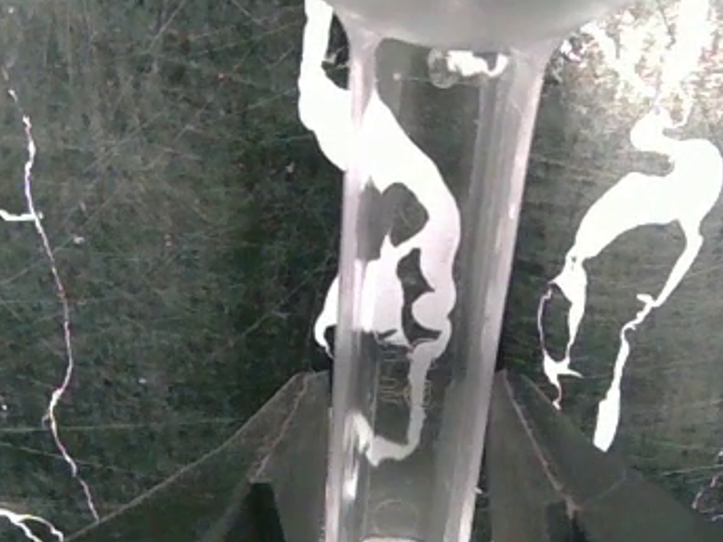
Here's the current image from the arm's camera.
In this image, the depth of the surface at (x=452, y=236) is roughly 0.142 m.
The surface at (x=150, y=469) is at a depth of 0.171 m.
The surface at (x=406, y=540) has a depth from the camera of 0.168 m.
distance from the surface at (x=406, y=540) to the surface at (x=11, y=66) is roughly 0.104 m
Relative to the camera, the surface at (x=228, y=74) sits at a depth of 0.134 m.
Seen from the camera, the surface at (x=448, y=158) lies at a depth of 0.137 m.
